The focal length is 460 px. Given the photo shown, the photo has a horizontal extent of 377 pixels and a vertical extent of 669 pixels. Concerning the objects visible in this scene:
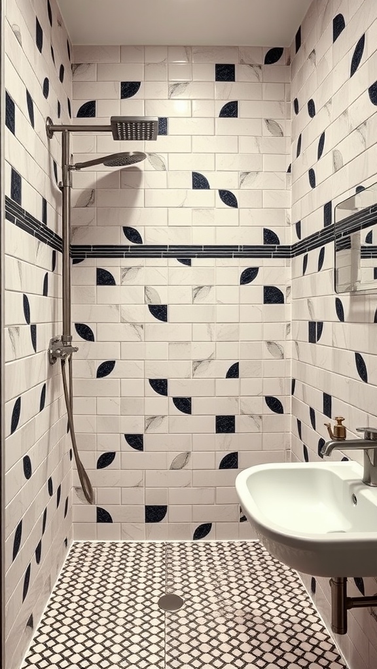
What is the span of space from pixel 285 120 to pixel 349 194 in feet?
3.12

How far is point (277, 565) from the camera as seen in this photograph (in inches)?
84.7

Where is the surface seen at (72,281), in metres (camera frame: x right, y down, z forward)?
(-0.58, -0.26, 2.31)

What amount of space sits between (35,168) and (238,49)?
1.31 meters

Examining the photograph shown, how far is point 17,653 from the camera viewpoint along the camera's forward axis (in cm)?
151

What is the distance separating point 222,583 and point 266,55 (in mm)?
2524

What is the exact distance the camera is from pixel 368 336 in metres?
1.45

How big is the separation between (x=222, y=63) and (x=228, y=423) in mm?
1820

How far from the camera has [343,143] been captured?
163cm

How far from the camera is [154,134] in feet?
6.68

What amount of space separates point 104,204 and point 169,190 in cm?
33

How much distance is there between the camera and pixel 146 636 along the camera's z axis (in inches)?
66.1

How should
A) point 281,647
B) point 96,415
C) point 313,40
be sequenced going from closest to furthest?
point 281,647 → point 313,40 → point 96,415

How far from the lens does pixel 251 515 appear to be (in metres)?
1.16

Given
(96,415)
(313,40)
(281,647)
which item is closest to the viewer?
(281,647)

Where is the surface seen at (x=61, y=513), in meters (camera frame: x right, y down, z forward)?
(-0.58, 0.83, 2.13)

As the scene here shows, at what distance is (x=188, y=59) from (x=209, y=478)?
212 centimetres

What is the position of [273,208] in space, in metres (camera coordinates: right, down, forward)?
(0.43, -0.64, 2.35)

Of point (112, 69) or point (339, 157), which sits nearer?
point (339, 157)

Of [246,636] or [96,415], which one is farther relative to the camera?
[96,415]

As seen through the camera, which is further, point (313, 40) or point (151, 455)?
point (151, 455)

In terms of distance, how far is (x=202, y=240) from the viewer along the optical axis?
2.33 m

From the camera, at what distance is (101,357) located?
234 cm
